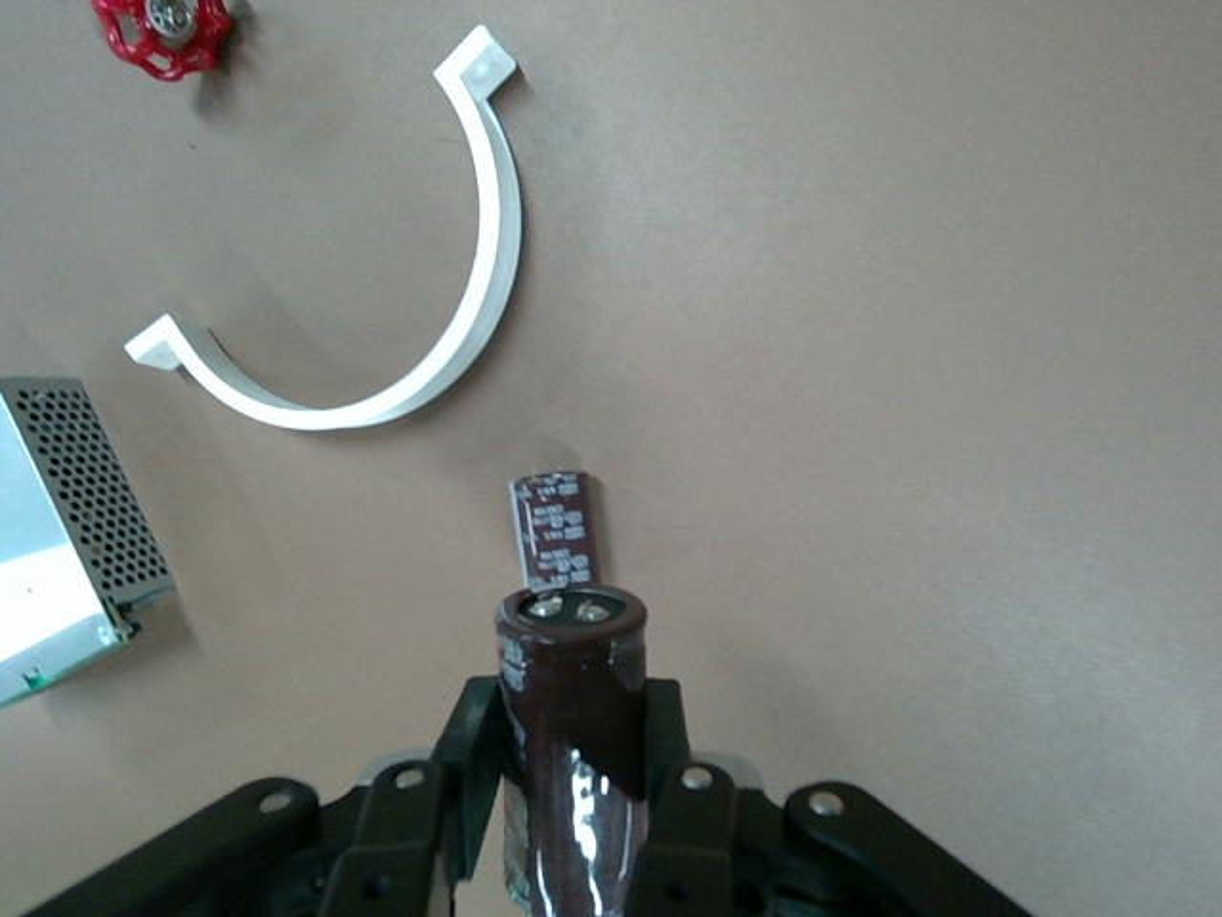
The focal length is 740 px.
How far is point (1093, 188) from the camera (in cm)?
25.0
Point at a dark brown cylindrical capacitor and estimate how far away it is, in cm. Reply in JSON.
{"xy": [575, 736], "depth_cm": 13.9}
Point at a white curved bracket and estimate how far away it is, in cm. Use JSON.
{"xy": [432, 371], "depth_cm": 27.9}
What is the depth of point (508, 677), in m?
0.145
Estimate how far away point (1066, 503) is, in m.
0.261
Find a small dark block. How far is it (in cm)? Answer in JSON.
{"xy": [560, 532], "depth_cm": 27.2}
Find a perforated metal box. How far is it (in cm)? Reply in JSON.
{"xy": [69, 528], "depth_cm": 30.6}
